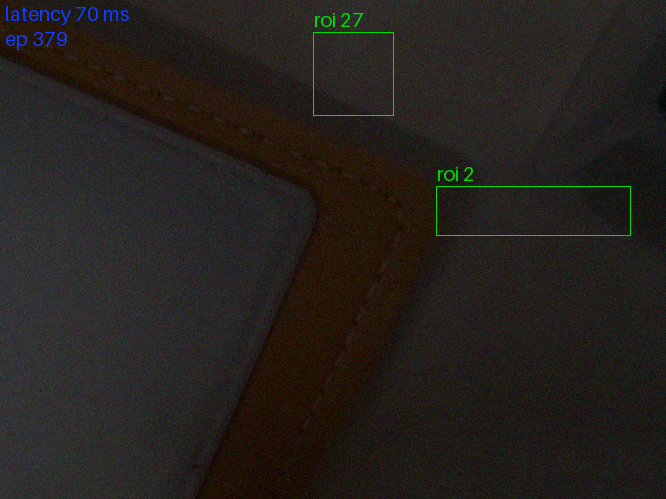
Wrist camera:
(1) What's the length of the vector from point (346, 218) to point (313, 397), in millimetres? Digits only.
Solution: 20
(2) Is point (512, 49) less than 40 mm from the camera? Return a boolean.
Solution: false
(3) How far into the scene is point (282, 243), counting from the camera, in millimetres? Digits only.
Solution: 81
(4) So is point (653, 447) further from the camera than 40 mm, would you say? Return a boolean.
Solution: true
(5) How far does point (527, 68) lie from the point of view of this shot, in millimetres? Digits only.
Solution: 84
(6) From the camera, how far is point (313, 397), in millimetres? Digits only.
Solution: 85
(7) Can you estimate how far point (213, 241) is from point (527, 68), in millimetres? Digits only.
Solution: 38
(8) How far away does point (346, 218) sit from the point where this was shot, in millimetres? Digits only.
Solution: 81
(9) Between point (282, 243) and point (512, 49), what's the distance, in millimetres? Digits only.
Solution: 32
